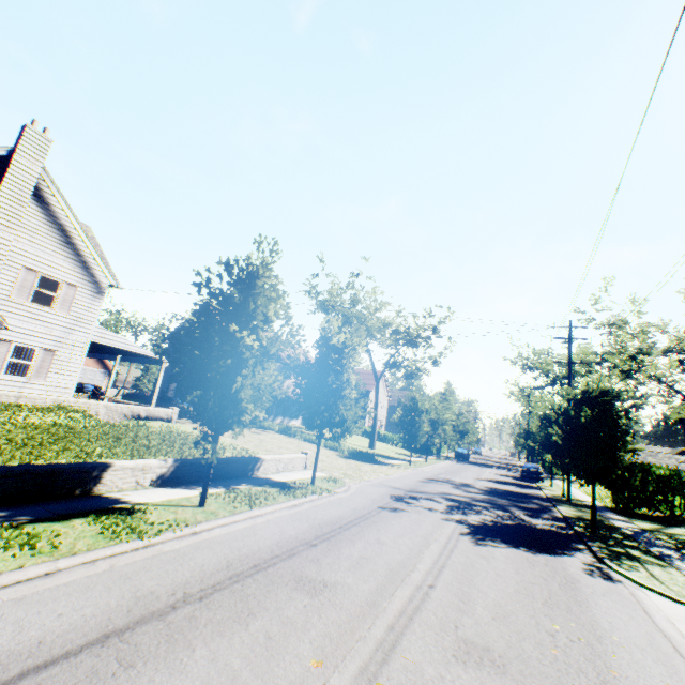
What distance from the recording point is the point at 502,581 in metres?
7.49

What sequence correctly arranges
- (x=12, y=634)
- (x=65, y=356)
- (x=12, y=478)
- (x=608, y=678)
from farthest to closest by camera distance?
(x=65, y=356) → (x=12, y=478) → (x=608, y=678) → (x=12, y=634)

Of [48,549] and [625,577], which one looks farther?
[625,577]

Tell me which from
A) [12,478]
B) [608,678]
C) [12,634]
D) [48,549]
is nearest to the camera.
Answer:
[12,634]

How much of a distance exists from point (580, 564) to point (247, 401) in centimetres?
1029

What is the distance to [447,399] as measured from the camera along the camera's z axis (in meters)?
71.9

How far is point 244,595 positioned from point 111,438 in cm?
1435

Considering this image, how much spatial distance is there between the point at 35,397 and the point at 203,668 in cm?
1842

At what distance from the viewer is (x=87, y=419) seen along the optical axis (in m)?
17.7

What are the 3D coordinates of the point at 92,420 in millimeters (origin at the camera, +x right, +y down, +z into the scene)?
(-13134, 4078, 18000)

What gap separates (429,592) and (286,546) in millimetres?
3125

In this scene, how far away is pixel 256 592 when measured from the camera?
552 cm

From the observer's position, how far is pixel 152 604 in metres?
4.80

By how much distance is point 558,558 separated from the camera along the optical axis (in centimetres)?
986

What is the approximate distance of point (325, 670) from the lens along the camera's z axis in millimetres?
4047

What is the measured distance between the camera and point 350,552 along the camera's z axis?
782cm

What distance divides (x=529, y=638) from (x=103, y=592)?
649cm

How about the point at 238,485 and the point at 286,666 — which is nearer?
the point at 286,666

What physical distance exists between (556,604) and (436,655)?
3.78 metres

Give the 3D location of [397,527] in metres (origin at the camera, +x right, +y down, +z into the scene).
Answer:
(1.68, 5.64, 10.46)

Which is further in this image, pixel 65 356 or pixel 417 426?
pixel 417 426

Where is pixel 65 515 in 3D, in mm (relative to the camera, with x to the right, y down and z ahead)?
(-5768, 3604, 7141)

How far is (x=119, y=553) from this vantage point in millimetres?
6078
